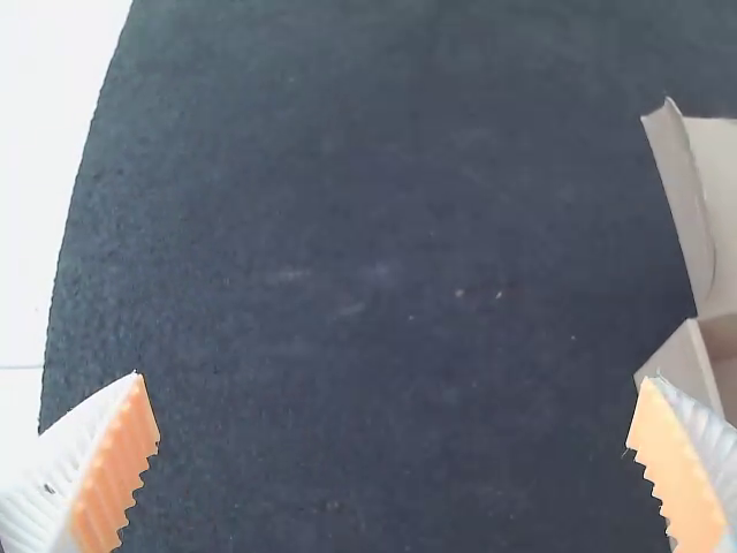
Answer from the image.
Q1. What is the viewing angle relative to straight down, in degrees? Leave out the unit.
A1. 29

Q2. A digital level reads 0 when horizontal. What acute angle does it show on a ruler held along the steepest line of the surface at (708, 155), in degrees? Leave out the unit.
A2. 9

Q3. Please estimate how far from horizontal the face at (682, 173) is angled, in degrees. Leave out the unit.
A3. 74

